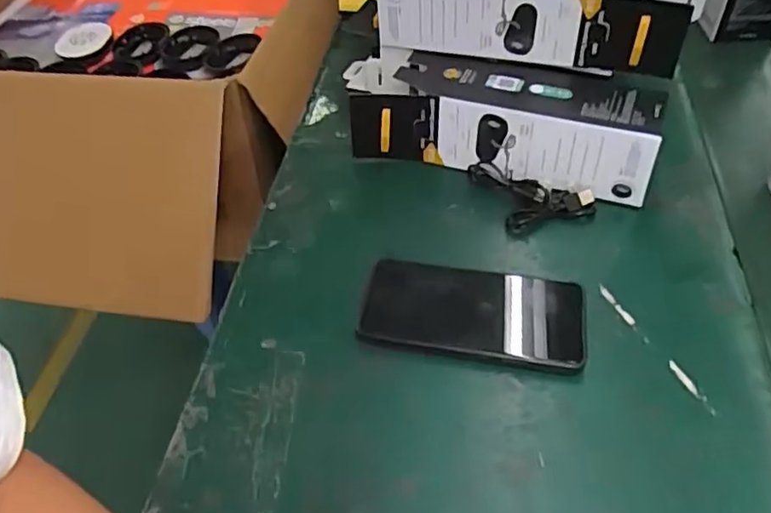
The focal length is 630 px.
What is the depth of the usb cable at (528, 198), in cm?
56.0
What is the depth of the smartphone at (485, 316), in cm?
47.2
